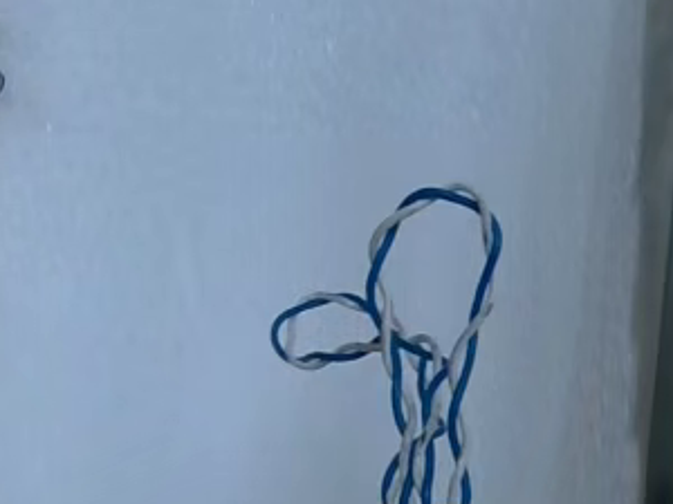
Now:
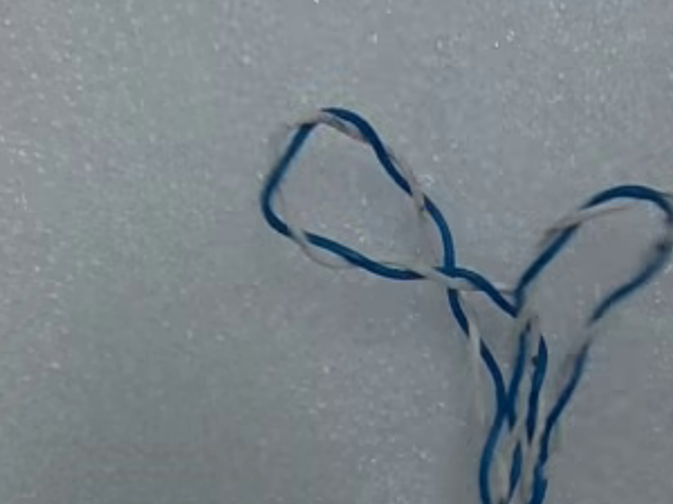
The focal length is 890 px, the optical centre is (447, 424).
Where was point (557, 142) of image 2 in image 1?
[349, 13]
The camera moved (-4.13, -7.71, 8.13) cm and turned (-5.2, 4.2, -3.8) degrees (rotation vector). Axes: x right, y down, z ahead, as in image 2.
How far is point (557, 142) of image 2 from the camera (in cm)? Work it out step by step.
Same point in image 1: (349, 13)
Lens distortion: small
Without the rotation = (349, 13) rotated by (5.2, -4.2, 3.8) degrees = (308, -103)
Parallax in x = 308 - 557 = -249 px
Pixels from centre = 308 - 447 = -139 px
Depth = (focal length · move right - pixels from centre · move ahead) / parallax = (890 · (-4.13) - (-139) · 8.13) / (-249) = (-3675.7 - (-1130.07)) / (-249) = -2545.63 / (-249) = 10.2 cm
